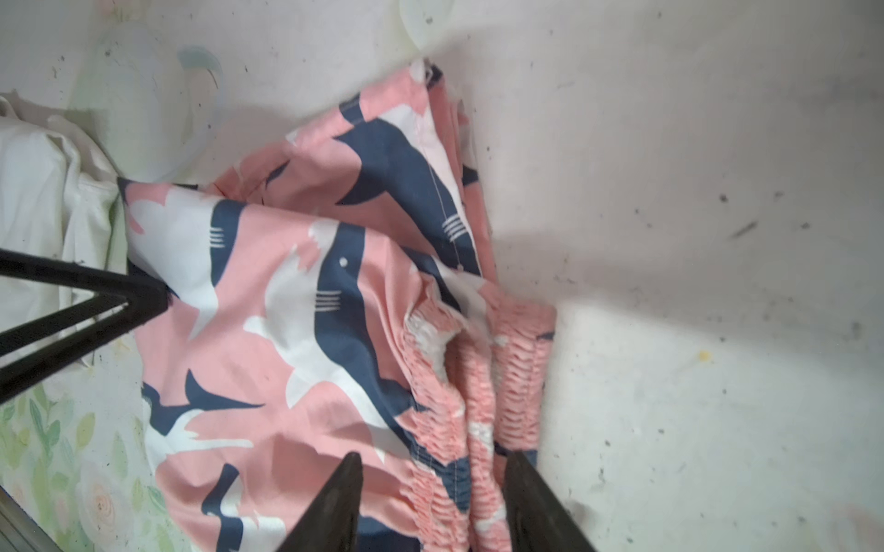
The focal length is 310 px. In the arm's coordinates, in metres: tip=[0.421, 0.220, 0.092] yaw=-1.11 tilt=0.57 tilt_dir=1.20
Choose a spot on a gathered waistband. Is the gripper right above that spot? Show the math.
Gathered waistband: pixel (478, 382)
Where the gripper would land: (467, 413)
Gap right in the picture ≈ 0.004 m
Gap up in the picture ≈ 0.012 m
Picture right, in the arm's axes = (cos(yaw), sin(yaw)) = (cos(-1.11), sin(-1.11)) = (0.445, -0.896)
Picture up, in the arm's axes = (-sin(yaw), cos(yaw)) = (0.896, 0.445)
Move = gap right * picture right + gap up * picture up = 0.004 * (0.445, -0.896) + 0.012 * (0.896, 0.445) = (0.013, 0.002) m
Goal = tip + move = (0.421, 0.220) + (0.013, 0.002) = (0.434, 0.222) m
Length of the move = sqrt(0.013^2 + 0.002^2) = 0.013 m
Lined up (within 0.02 m)? 0.013 < 0.02, so yes
